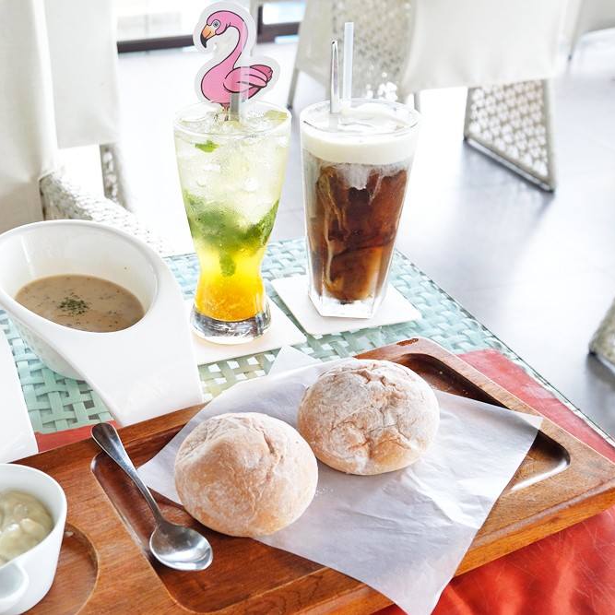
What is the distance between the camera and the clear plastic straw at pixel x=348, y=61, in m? The camera is 0.869 metres from the clear plastic straw at pixel x=348, y=61.
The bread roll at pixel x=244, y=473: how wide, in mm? My estimate is 85 millimetres.
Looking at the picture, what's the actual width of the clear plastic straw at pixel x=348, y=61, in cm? Roughly 0.7 centimetres.
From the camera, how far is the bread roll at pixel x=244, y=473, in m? I'd estimate 0.691 metres.
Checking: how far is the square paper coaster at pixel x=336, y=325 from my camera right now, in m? Looks like 0.913 metres.
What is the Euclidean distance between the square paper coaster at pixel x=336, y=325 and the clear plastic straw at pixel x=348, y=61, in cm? Estimated: 20.1 centimetres.
